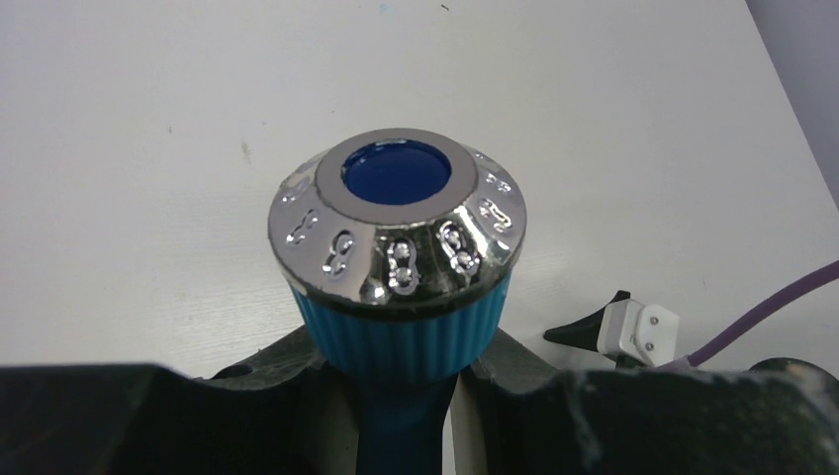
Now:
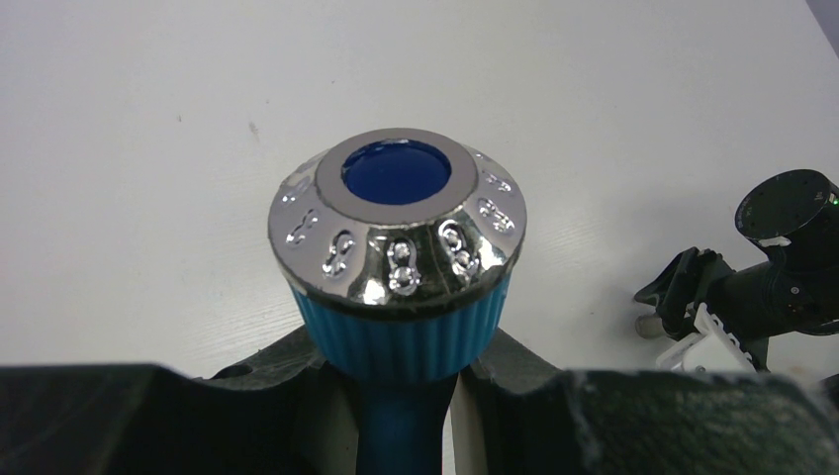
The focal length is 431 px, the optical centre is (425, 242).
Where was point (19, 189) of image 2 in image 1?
out of view
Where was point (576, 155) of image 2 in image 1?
[575, 206]
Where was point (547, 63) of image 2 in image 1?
[555, 112]
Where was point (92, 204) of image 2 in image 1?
[74, 199]
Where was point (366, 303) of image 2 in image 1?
moved
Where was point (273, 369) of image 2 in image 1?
on the gripper
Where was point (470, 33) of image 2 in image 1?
[484, 72]
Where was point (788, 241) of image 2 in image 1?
moved
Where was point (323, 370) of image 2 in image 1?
on the gripper
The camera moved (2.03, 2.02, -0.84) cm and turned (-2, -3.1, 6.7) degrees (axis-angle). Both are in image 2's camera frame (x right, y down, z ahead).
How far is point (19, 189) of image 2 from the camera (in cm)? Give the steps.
Same point in image 1: out of view, so can't triangulate
Depth by eye ≈ 40.6 cm
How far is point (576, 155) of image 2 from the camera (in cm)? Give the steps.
Same point in image 1: (575, 206)
Lens distortion: small
Without the rotation = (575, 206) rotated by (2, 3.1, -6.7) degrees = (596, 171)
Disparity in x = 596 − 576 = 20 px
Pixels from centre = 596 − 425 = 171 px
Depth = (focal length × move right − pixels from centre × move ahead) ÷ disparity = (431 × 2.03 − 171 × (-0.84)) ÷ 20 = (874.93 − (-143.64)) ÷ 20 = 1018.57 ÷ 20 = 50.9 cm
